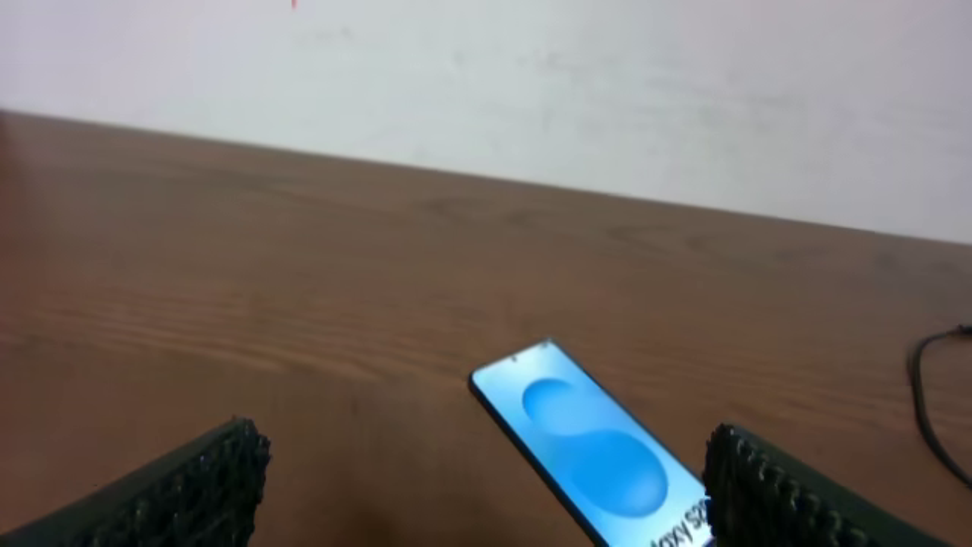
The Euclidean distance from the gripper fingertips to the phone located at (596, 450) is twenty-one centimetres.
